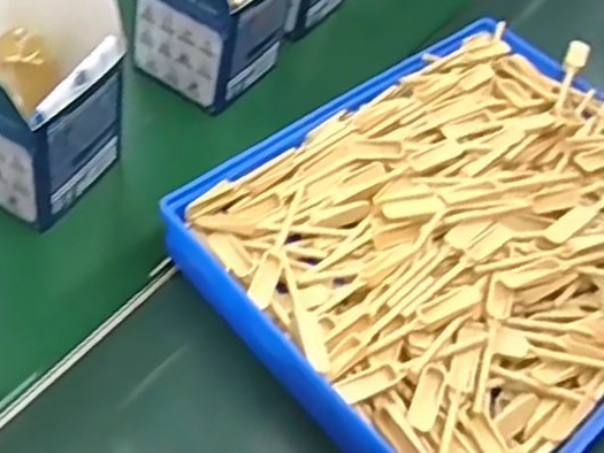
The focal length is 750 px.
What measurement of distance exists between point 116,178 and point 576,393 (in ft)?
1.032

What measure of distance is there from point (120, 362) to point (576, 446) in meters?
0.229

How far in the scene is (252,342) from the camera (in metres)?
0.410

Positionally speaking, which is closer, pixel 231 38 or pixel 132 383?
pixel 132 383

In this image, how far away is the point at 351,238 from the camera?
451 millimetres

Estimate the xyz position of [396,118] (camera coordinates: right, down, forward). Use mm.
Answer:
(59, -70, 498)

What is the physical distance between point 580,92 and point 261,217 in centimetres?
25.3

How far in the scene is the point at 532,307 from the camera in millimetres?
436

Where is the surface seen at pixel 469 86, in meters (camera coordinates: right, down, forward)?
(0.115, -0.098, 0.541)

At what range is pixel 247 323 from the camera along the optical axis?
40.3 cm

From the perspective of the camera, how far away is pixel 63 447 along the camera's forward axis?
1.196 feet

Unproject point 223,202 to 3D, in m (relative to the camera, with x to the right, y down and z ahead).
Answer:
(-0.047, -0.014, 0.443)

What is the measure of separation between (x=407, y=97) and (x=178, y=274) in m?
0.200

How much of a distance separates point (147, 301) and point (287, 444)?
10.7cm

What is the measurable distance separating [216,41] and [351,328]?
0.686 ft

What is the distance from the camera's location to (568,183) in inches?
18.63

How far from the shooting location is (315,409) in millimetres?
394

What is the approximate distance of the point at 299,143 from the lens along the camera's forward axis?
1.568 feet

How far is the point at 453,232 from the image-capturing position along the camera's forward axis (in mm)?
442
